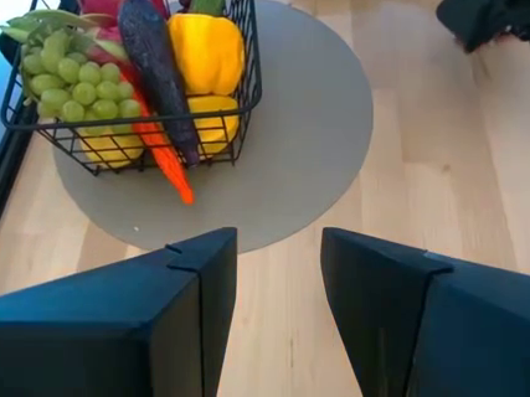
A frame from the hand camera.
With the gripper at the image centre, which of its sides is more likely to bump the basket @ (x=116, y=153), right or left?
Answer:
left
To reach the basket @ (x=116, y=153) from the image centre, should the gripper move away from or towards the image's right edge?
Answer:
away from
